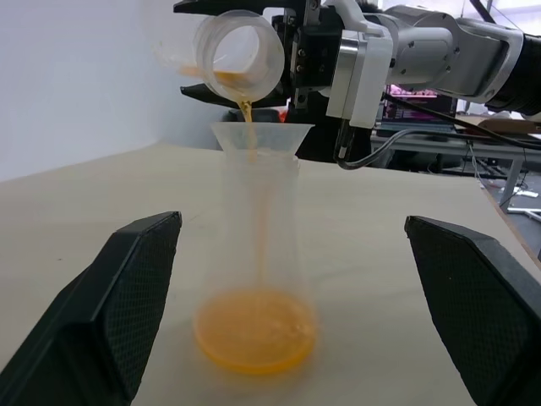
[request] Let me check the distance from the surface at (382, 85) to the surface at (434, 315). (in mm) Return JSON.
[reply] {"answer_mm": 139}
[request] Let me check the distance from the surface at (166, 257) to the surface at (527, 90). (in mm) Return JSON.
[reply] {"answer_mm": 319}
[request] Let me check the distance from the surface at (468, 335) to the surface at (469, 288). (in mm) Return JSON.
[reply] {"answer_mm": 10}
